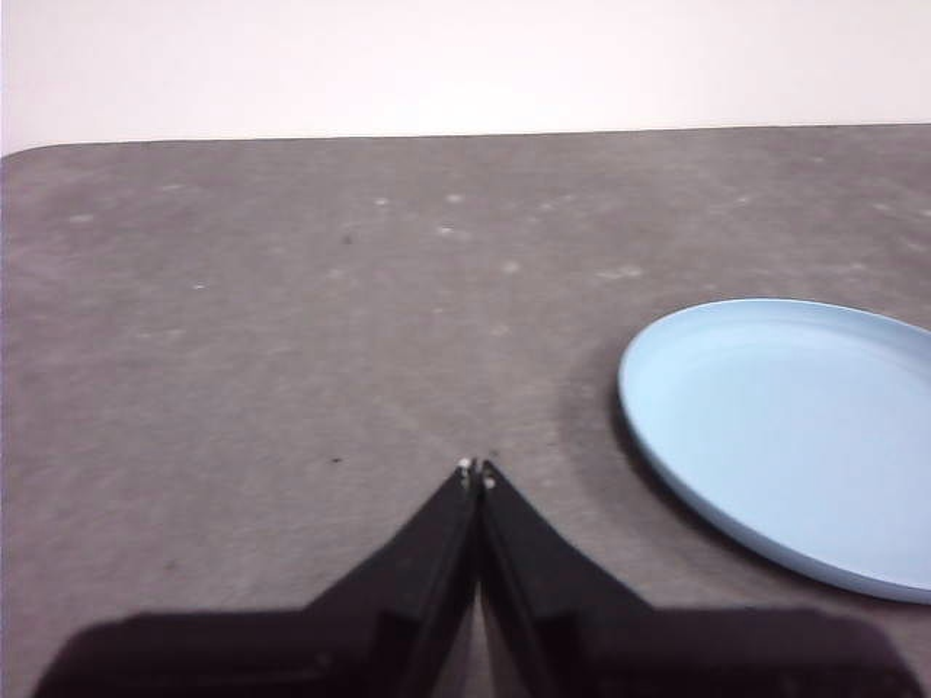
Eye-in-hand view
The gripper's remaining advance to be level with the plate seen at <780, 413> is 19 centimetres.
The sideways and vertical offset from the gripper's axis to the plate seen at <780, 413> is 15 centimetres to the right and 7 centimetres down.
